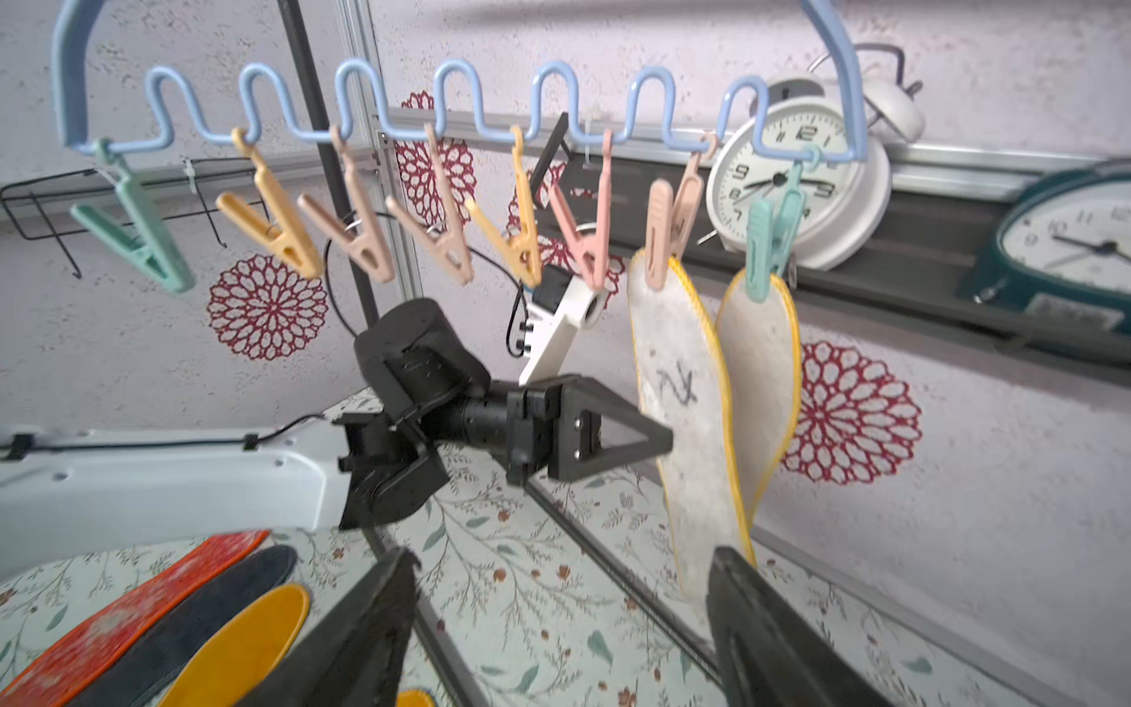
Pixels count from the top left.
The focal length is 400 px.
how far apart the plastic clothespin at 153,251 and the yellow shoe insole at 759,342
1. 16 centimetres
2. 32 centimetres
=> 2. 32 centimetres
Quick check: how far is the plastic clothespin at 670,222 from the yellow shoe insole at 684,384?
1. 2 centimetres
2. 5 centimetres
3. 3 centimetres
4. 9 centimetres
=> 4. 9 centimetres
